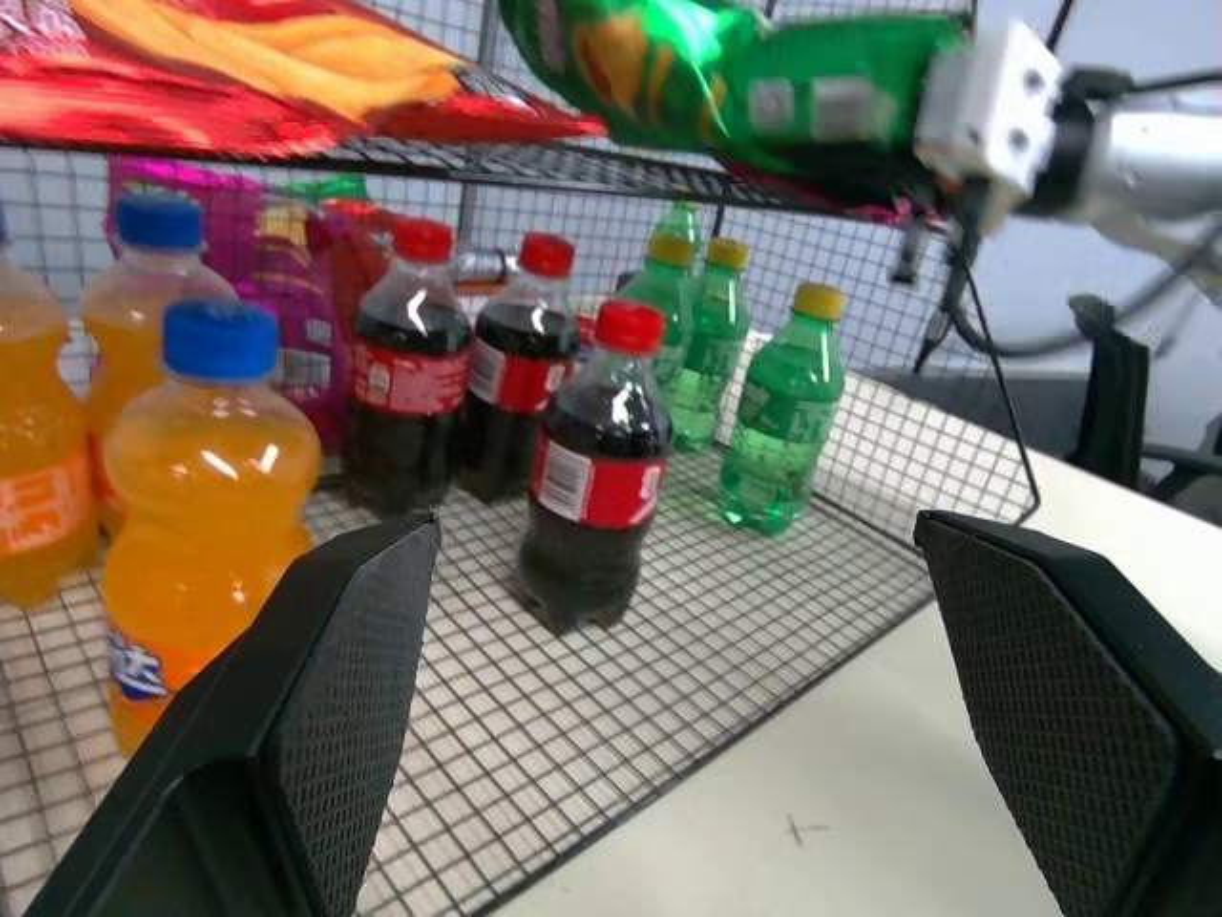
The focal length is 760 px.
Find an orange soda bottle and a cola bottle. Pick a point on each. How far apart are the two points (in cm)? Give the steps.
Orange soda bottle: at (214, 459), depth ≈ 20.6 cm
Cola bottle: at (604, 440), depth ≈ 32.0 cm
Difference across the image ≈ 10.7 cm
Depth difference = 32.0 − 20.6 = 11.4 cm
Total distance = √(difference across the image² + depth difference²) = √(10.7² + 11.4²) = 15.6 cm
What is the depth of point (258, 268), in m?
0.452
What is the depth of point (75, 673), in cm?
27.7
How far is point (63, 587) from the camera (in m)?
0.311
